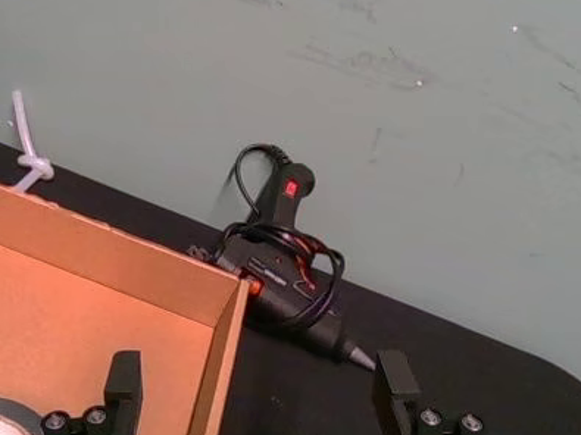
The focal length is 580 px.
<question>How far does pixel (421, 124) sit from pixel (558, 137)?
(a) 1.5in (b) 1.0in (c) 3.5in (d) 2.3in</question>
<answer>(c)</answer>
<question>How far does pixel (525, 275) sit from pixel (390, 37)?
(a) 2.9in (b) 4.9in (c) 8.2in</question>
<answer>(c)</answer>
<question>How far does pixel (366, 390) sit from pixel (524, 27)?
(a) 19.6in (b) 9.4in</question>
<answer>(b)</answer>
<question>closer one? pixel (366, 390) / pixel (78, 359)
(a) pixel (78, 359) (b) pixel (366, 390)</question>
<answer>(a)</answer>
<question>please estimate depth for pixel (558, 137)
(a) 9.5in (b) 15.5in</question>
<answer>(b)</answer>
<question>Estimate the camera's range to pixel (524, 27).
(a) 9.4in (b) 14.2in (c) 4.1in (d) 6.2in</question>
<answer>(b)</answer>
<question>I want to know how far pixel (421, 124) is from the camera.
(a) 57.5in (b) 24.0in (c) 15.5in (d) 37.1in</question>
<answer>(c)</answer>
